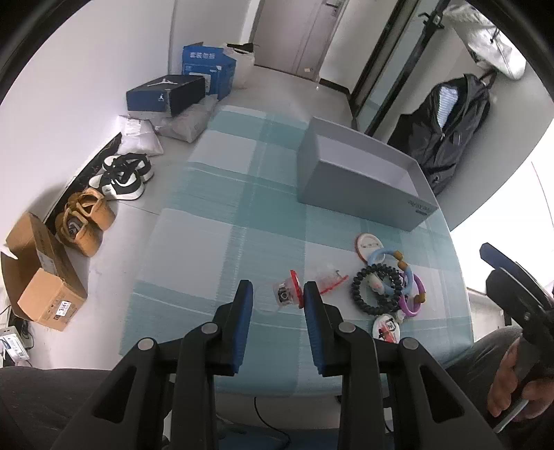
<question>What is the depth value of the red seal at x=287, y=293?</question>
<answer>115 mm</answer>
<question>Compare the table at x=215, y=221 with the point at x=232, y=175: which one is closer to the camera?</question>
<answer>the table at x=215, y=221</answer>
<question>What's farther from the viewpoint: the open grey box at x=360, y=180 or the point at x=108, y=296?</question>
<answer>the point at x=108, y=296</answer>
